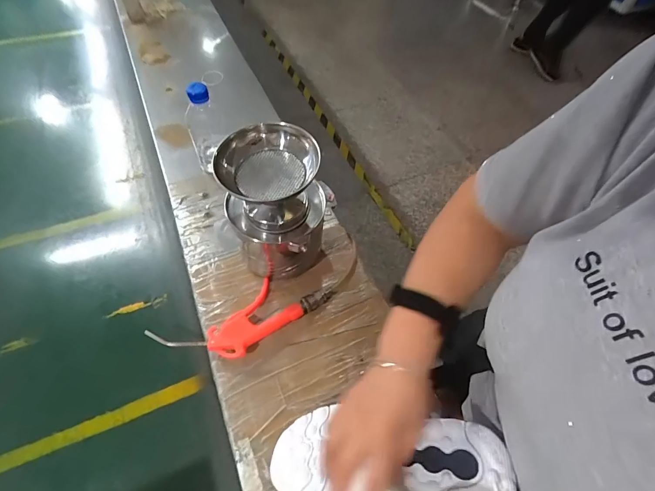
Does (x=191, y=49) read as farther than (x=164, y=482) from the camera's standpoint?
Yes

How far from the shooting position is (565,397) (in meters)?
0.20

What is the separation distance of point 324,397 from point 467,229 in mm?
287

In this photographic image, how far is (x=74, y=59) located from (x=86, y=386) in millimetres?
1053

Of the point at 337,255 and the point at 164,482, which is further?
the point at 337,255

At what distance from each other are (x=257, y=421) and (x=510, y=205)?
0.38 metres

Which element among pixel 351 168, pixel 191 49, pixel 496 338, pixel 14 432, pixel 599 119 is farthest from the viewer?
pixel 351 168

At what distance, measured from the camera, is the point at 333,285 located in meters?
0.53

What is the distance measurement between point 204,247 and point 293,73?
2.50 meters

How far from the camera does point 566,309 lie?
0.20 meters

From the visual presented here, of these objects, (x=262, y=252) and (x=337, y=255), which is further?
(x=337, y=255)

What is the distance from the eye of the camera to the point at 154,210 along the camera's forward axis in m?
0.62

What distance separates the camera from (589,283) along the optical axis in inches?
7.64

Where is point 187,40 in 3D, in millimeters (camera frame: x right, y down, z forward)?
(-480, -704, 1141)

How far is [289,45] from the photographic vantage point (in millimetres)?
2496

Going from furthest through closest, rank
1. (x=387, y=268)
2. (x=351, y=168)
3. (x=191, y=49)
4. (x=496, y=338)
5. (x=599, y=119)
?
(x=351, y=168) > (x=387, y=268) > (x=191, y=49) > (x=496, y=338) > (x=599, y=119)

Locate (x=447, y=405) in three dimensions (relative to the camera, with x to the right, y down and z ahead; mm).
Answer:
(207, 274, 570)

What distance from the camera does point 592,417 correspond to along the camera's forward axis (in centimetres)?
18.3

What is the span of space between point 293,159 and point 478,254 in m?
0.26

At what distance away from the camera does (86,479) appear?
1.345ft

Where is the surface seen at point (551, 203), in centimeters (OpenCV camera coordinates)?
(16.4, -3.1, 24.3)

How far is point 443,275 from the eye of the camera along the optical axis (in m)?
0.34

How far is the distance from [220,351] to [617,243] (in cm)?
42.6
